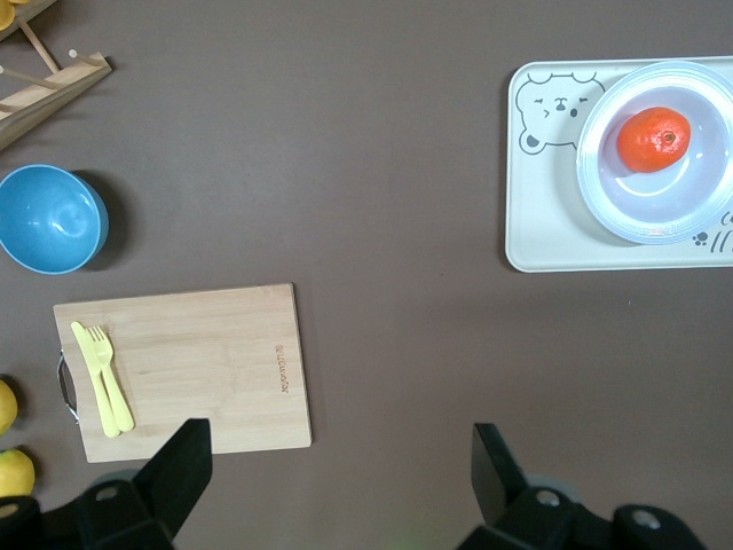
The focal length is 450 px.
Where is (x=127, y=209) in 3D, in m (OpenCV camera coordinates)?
(-0.326, -0.095, 0.594)

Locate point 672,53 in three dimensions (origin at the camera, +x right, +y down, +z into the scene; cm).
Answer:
(38.3, -28.7, 55.7)

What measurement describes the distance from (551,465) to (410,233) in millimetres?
403

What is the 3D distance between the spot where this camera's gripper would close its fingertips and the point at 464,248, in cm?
46.9

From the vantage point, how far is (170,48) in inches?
21.99

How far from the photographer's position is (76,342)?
0.61m

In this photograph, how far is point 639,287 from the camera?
1.989 feet

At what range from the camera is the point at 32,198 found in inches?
22.33

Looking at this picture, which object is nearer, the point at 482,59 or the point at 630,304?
the point at 482,59

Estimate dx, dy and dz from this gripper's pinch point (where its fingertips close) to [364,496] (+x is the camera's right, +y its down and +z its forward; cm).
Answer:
(0.2, 26.3, 50.0)

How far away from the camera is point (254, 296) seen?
0.60 m

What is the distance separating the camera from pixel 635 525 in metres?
0.10

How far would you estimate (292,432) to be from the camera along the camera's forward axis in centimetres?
63.4

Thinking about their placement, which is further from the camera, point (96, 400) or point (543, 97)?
point (96, 400)

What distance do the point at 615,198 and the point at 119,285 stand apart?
68.3 cm

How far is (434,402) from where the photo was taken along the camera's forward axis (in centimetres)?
63.8

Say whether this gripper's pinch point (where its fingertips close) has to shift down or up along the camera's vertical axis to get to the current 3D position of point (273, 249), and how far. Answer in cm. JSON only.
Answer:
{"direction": "up", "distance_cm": 10.4}

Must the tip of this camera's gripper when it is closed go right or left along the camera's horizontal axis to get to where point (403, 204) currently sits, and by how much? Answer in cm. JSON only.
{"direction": "right", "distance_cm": 5.5}

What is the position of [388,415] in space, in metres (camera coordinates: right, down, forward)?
(0.027, 0.196, 0.641)

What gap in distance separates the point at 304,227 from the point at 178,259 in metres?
0.18

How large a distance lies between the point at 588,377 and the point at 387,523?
1.209 feet

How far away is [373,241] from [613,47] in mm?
389

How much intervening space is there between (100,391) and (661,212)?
0.81 m

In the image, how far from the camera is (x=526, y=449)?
0.65m

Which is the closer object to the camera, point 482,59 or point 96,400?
point 482,59
